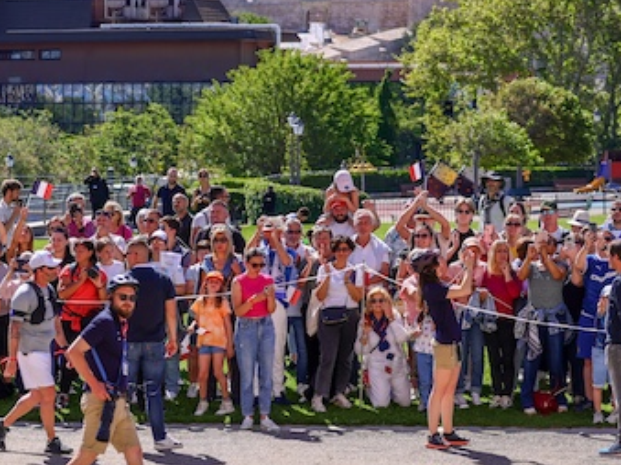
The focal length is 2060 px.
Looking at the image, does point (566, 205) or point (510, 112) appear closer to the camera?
point (566, 205)

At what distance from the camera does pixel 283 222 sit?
19.6 meters

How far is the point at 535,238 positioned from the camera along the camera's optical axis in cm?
1826

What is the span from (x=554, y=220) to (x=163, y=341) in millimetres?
4329

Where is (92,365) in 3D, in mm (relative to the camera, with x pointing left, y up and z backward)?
(1394, -849, -13187)

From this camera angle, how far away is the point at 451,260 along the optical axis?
19.2m

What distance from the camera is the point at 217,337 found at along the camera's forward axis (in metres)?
17.9

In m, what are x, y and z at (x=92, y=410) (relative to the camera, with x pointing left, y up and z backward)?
(1.39, -1.14, -13.16)

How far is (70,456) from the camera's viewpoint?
1603 centimetres

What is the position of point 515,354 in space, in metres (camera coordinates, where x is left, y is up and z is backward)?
(-1.82, -1.08, -18.34)

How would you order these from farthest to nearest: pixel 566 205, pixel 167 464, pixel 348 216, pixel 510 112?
pixel 510 112 > pixel 566 205 > pixel 348 216 > pixel 167 464

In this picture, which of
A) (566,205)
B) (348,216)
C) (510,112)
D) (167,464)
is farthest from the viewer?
(510,112)

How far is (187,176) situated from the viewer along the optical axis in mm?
69903

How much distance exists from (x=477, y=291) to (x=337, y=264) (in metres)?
1.25

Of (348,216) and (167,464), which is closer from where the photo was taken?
(167,464)

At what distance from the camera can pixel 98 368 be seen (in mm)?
13180

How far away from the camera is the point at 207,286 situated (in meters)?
18.0

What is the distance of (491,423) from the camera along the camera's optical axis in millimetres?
17360

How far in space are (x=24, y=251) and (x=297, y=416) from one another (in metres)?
3.77

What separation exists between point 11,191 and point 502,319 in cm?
550

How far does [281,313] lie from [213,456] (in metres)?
2.62

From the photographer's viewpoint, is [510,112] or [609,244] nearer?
[609,244]

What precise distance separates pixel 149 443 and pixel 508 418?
3126 millimetres
